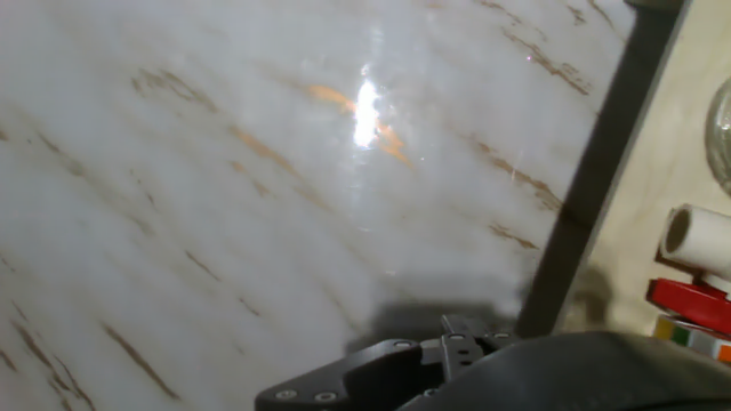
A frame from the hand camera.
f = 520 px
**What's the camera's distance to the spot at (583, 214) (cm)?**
43.5

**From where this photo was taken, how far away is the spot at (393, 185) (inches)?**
17.1

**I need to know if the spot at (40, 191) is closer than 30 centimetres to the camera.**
No

